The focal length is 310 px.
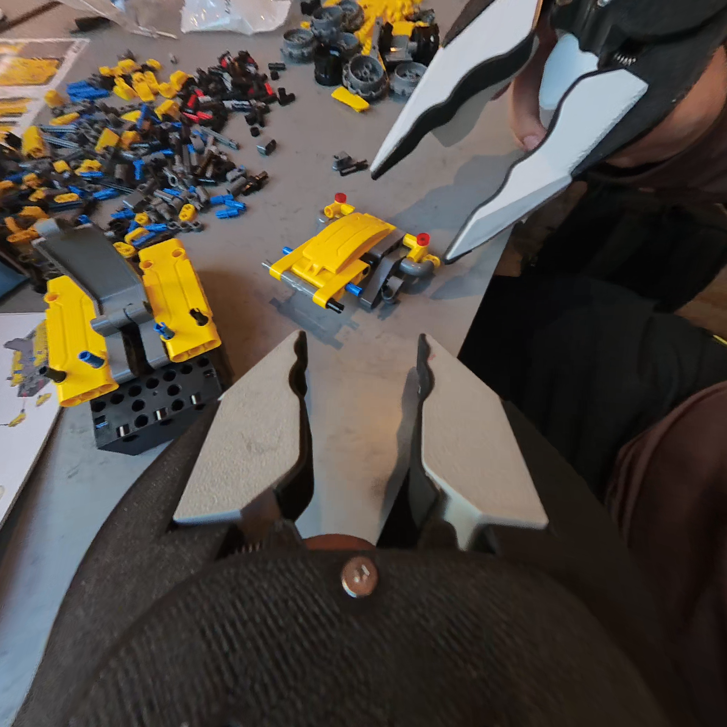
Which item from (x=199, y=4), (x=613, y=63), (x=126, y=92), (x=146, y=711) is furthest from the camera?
(x=199, y=4)

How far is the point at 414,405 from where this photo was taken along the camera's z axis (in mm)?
164

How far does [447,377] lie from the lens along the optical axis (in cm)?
10.2

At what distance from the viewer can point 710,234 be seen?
538 mm

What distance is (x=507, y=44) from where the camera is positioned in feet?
0.465

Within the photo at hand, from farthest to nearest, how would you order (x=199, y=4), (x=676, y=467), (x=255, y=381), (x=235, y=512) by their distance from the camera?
(x=199, y=4), (x=676, y=467), (x=255, y=381), (x=235, y=512)

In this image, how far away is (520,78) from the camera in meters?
0.179

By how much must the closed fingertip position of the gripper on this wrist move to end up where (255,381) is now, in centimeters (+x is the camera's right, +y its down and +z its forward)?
(-3.5, 2.1, -5.3)

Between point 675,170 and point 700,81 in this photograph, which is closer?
point 700,81

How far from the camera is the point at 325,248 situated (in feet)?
0.551

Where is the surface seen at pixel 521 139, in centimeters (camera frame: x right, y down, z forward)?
(10.4, -14.7, 20.0)

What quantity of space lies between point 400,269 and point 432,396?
0.374 feet

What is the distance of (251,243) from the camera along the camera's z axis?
0.211 meters

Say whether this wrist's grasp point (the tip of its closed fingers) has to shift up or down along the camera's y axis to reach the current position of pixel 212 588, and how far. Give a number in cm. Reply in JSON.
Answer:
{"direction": "down", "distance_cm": 5.0}

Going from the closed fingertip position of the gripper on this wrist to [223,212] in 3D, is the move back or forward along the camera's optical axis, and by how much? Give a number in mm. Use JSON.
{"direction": "forward", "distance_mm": 64}

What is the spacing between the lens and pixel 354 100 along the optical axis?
0.267m

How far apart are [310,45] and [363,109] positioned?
104 millimetres

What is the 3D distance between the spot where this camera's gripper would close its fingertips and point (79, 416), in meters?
0.158

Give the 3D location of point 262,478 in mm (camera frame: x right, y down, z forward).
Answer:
(-23, 26, 69)

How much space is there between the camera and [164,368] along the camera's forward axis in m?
0.147

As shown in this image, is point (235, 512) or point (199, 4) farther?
point (199, 4)

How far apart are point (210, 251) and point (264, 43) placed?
283mm

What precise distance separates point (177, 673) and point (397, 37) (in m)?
0.443

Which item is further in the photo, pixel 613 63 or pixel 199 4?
pixel 199 4

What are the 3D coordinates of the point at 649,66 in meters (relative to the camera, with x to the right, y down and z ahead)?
(0.118, -0.122, 0.125)

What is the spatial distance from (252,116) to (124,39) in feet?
0.728

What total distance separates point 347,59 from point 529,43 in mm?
227
